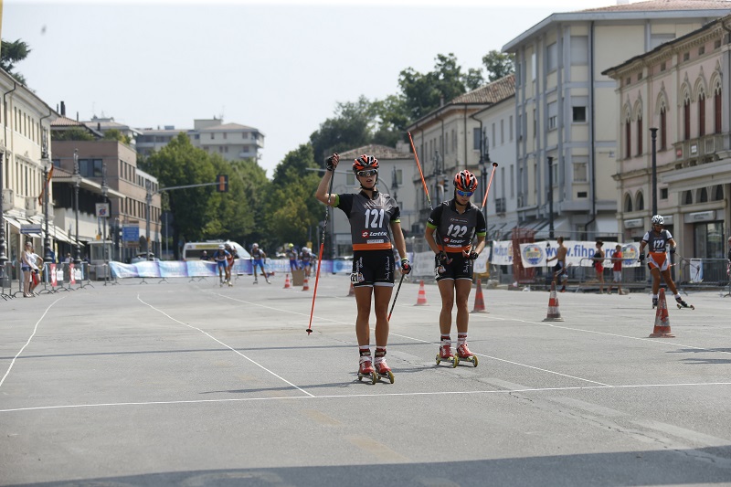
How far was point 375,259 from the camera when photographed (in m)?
11.5

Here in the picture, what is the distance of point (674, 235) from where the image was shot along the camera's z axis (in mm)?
53438

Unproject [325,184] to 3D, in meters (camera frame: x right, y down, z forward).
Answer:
(-0.38, -0.57, 11.72)

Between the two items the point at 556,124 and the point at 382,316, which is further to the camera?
the point at 556,124

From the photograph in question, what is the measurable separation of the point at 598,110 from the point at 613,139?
1.86 metres

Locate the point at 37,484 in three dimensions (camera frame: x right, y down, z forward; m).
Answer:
(-1.76, 1.29, 6.57)

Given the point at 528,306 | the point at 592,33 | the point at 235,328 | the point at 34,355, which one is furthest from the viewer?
the point at 592,33

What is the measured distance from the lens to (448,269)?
13.0 meters

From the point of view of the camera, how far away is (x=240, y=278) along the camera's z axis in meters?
75.6

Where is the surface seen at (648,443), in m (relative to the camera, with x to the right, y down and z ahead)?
(1.78, 1.26, 7.71)

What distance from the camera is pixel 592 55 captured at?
2724 inches

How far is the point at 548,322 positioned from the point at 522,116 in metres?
57.9

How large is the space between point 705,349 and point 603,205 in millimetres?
55250

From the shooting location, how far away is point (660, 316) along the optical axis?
17.1 m

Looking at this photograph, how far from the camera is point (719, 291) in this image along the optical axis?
41.1 m

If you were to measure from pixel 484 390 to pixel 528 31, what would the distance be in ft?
215

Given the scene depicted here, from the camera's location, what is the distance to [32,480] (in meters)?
6.71

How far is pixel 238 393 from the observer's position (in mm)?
10703

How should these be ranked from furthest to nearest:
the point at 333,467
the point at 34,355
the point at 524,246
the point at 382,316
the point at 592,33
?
the point at 592,33 → the point at 524,246 → the point at 34,355 → the point at 382,316 → the point at 333,467

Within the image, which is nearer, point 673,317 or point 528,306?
point 673,317

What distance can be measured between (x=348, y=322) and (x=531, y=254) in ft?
90.8

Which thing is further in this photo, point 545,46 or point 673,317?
point 545,46

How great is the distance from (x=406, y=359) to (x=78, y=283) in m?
49.5
